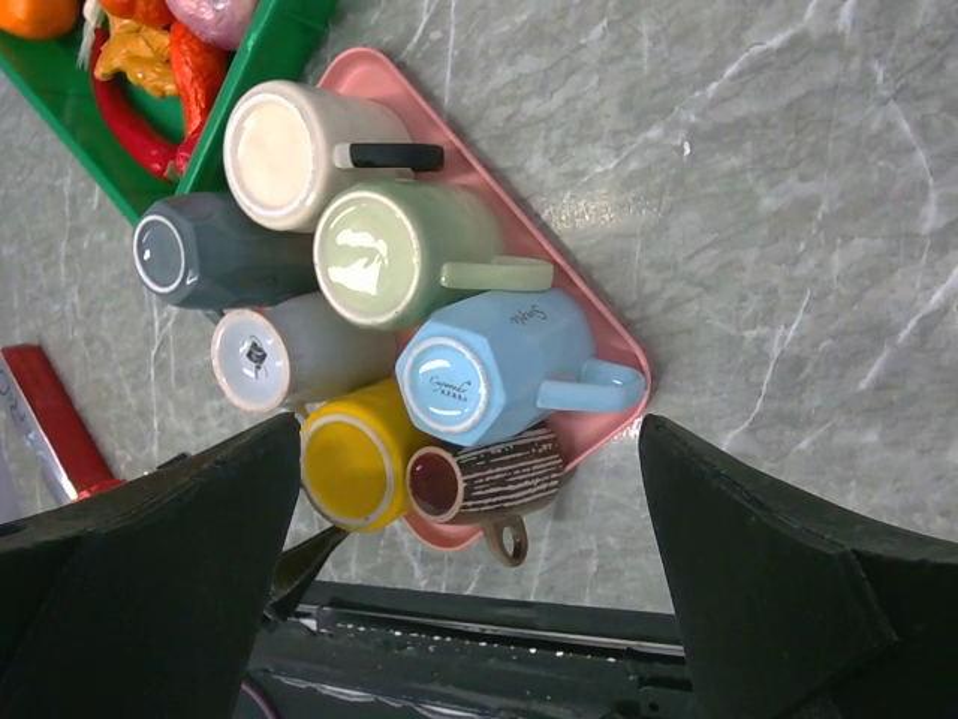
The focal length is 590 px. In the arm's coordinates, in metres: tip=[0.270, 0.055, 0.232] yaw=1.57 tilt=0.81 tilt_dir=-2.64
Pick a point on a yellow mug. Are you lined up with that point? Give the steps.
Yellow mug: at (361, 438)
Spot straight below the gripper: (659, 324)
Gap right in the image ≈ -0.149 m
Gap up in the image ≈ -0.065 m
Image right, in the arm's axes = (cos(yaw), sin(yaw)) = (cos(1.57), sin(1.57)) = (0.001, 1.000)
Image up, in the arm's axes = (-sin(yaw), cos(yaw)) = (-1.000, 0.001)
Move = gap right × image right + gap up × image up = -0.149 × (0.001, 1.000) + (-0.065) × (-1.000, 0.001) = (0.065, -0.149) m
New position = tip + move = (0.270, 0.055) + (0.065, -0.149) = (0.335, -0.094) m
Distance to move = √(0.065² + (-0.149)²) = 0.163 m
Lined up (within 0.02 m)? 0.163 ≥ 0.02, so no
